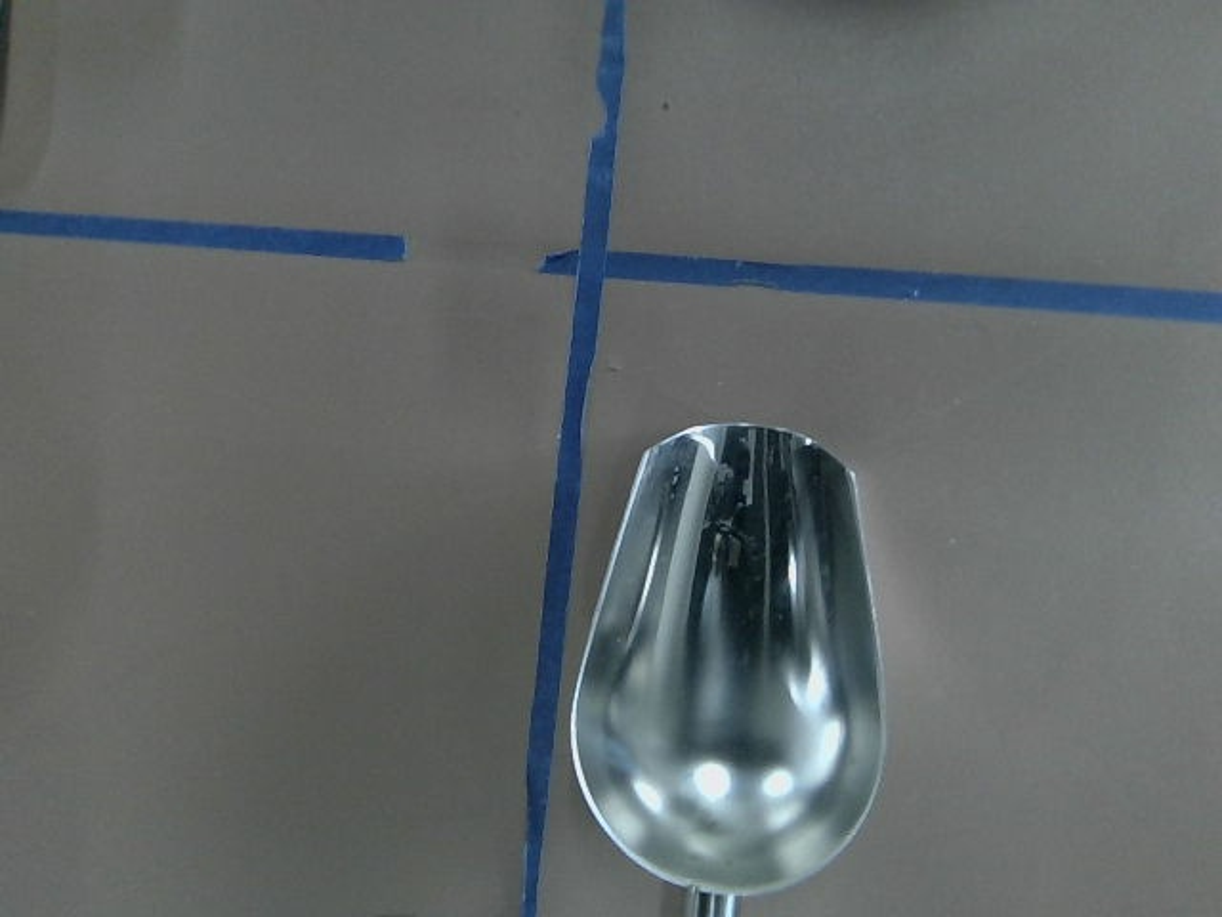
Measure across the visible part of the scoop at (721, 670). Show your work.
True span ≈ 10.1 cm
Edges: (581, 670), (879, 670)
Span in pixels = 879 − 581 = 298 px
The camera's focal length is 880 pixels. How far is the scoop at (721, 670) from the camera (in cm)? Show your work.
Distance from the camera = focal length × true span ÷ span in pixels = 880 × 10.1 ÷ 298 = 29.8 cm
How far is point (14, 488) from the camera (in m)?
0.368
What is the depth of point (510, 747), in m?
0.336
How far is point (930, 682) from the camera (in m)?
0.308
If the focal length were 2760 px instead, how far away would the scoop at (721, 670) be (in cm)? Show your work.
Distance from the camera = focal length × true span ÷ span in pixels = 2760 × 10.1 ÷ 298 = 93.5 cm
